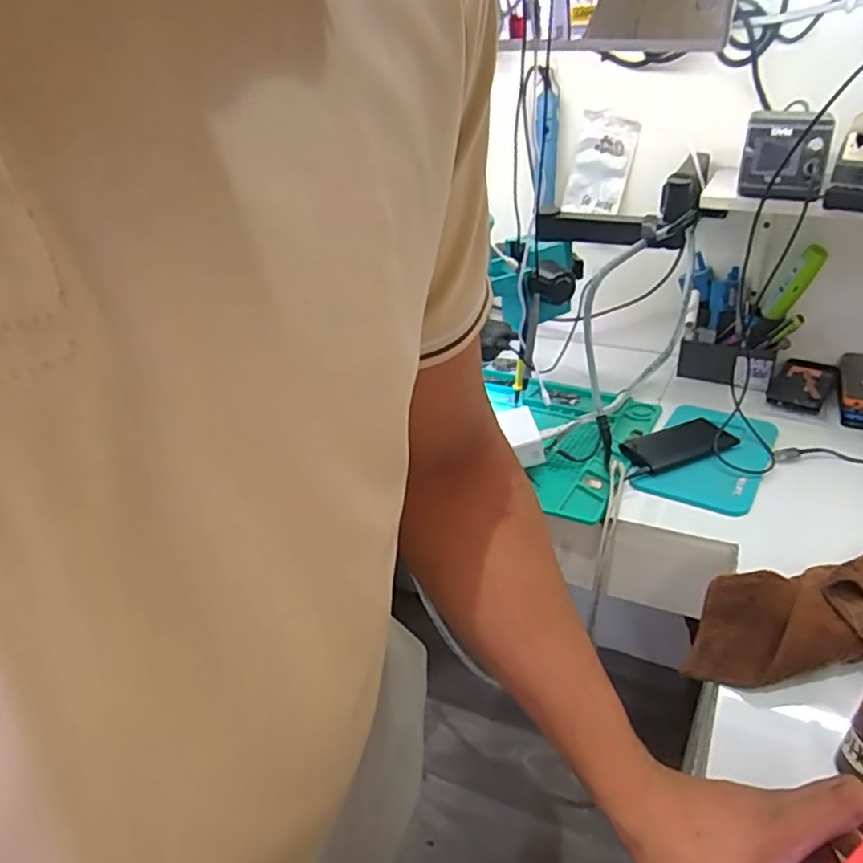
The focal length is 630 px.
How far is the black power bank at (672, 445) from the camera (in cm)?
80.6
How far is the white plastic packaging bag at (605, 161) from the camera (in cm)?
93.9
